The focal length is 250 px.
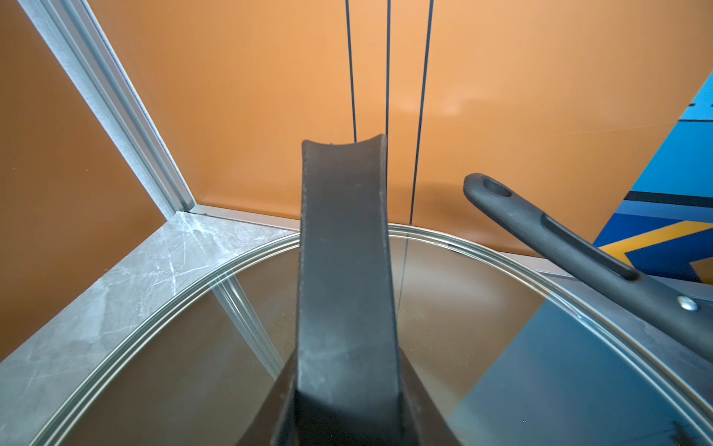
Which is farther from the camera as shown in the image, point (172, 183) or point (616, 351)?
point (172, 183)

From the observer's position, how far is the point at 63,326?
0.28 metres

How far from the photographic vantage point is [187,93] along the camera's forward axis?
0.33 m

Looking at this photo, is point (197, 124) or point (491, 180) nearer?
point (491, 180)

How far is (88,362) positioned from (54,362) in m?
0.04

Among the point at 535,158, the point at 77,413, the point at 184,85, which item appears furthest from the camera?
the point at 184,85

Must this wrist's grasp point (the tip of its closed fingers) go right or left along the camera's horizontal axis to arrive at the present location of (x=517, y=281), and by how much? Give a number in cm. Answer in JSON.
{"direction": "right", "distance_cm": 11.6}

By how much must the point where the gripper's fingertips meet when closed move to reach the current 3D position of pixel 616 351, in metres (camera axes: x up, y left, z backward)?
(-0.017, -0.145, -0.040)

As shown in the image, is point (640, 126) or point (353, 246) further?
point (640, 126)

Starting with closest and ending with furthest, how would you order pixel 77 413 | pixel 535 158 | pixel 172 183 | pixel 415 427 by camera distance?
pixel 415 427
pixel 77 413
pixel 535 158
pixel 172 183

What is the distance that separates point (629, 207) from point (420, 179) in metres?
0.21

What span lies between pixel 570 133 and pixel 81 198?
1.913ft

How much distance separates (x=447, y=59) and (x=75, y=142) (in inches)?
18.23

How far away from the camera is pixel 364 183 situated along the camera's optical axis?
10.1cm

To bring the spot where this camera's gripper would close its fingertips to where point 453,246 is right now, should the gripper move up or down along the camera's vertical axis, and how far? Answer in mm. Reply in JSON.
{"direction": "up", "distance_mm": 31}

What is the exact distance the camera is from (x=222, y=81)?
304mm

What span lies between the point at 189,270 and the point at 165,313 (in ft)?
0.59

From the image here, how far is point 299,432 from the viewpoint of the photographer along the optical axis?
0.07 meters

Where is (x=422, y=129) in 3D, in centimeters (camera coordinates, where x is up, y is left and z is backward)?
(9.0, -7.9, -26.9)

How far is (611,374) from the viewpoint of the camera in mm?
134

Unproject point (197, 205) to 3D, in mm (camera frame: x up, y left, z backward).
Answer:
(23, 282, -463)

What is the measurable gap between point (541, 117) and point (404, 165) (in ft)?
0.44

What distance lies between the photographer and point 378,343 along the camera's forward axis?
73 millimetres

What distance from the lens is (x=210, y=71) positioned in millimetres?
301

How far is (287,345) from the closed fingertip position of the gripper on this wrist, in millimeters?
120

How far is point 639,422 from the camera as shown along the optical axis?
121mm

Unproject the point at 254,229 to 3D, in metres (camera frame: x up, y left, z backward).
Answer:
(-0.015, 0.139, -0.370)
